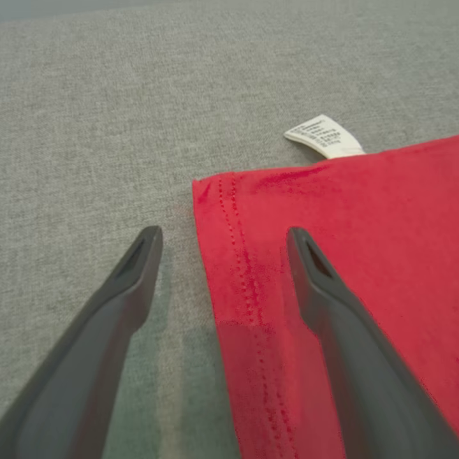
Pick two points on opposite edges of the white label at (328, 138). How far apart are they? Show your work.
Actual size ≈ 3.1 cm
Endpoints: (300, 124), (360, 154)
Apparent size = √((360 − 300)² + (154 − 124)²) = 67 px
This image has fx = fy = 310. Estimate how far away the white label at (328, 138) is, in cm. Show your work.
Depth = focal length × actual size / apparent size = 310 × 3.1 / 67 = 14.3 cm
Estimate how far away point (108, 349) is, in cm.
6.6
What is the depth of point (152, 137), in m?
0.14
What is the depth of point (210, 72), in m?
0.17
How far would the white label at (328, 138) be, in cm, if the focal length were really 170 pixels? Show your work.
Depth = focal length × actual size / apparent size = 170 × 3.1 / 67 = 7.9 cm
